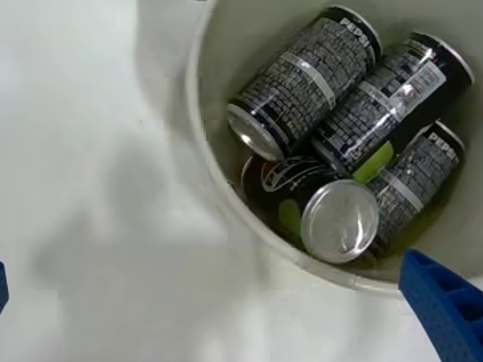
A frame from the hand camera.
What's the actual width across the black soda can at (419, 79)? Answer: about 51 mm
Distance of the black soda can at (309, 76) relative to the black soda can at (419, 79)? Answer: about 72 mm
